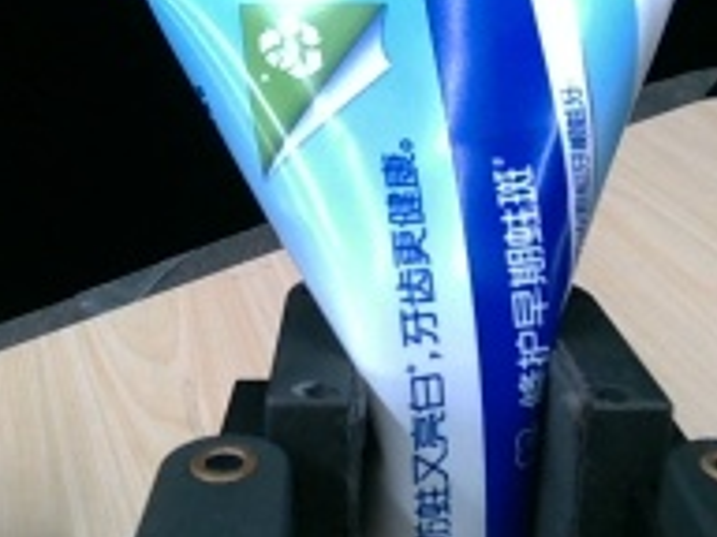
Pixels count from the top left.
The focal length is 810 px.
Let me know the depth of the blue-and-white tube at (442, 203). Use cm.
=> 8.0 cm.
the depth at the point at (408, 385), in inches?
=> 3.2 in.
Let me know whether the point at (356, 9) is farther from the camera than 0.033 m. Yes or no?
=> Yes.
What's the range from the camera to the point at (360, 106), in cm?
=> 8.0 cm.
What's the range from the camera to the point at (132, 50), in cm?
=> 82.5 cm.
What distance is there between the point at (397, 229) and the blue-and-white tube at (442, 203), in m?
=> 0.005 m.
